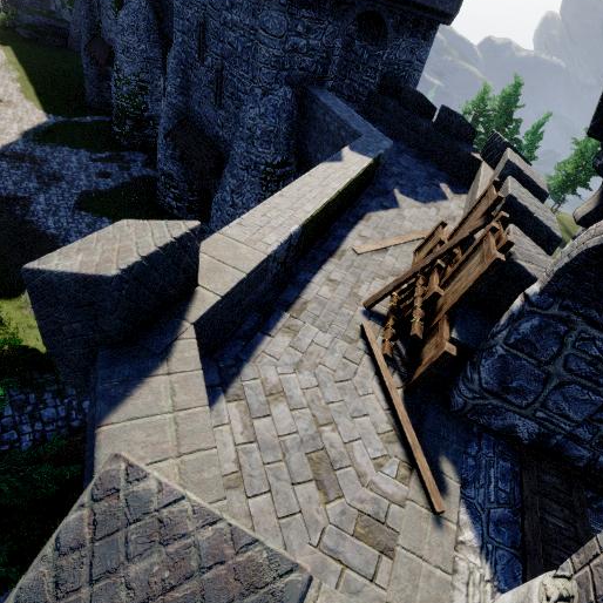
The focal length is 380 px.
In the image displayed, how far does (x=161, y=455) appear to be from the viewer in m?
3.39

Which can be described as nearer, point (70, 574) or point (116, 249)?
point (70, 574)

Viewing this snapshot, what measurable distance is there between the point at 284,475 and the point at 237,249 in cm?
324

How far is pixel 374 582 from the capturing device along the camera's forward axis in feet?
12.9

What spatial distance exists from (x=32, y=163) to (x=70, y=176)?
8.76 ft

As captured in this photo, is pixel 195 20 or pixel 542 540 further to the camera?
pixel 195 20

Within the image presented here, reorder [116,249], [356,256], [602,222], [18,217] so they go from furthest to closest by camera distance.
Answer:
[18,217]
[356,256]
[116,249]
[602,222]

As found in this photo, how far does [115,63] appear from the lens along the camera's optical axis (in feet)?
94.1

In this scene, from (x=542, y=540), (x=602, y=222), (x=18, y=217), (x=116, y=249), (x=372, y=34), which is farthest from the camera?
(x=18, y=217)

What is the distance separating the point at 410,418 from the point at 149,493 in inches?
160

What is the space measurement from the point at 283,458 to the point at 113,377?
2.17m

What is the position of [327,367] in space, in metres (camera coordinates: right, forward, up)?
(0.42, 5.85, -1.01)

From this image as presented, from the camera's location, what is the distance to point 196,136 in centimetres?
2027

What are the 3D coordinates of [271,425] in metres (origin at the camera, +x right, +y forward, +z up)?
(-0.38, 4.95, -1.58)

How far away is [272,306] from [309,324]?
0.71m

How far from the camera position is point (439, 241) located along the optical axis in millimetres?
7592

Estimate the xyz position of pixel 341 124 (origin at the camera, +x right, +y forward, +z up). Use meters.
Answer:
(1.50, 13.38, 6.49)

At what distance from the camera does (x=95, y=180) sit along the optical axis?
26423 millimetres

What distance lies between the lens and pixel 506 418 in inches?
208

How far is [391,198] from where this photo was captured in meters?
11.2

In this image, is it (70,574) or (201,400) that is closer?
(70,574)

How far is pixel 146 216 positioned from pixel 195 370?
23.1 metres

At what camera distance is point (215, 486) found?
3289 millimetres
